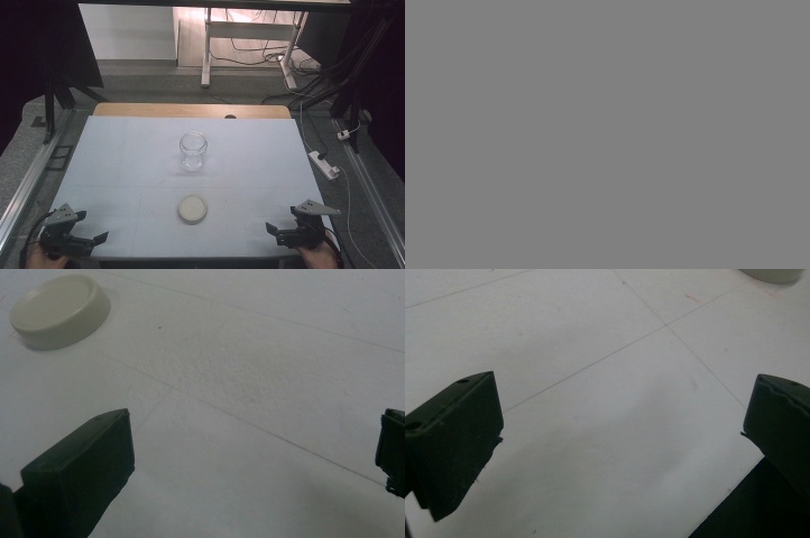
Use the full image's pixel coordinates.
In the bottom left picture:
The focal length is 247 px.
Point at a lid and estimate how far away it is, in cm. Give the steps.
Location: (60, 311)
Edges: (20, 335), (101, 289)
Size in pixels = sqrt((101 - 20)^2 + (335 - 289)^2) = 93 px
Actual size ≈ 7.9 cm
Distance = focal length * actual size / size in pixels = 247 * 7.9 / 93 = 21.0 cm
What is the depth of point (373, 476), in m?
0.129
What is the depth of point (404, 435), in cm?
7.6
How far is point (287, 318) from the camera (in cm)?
19.7
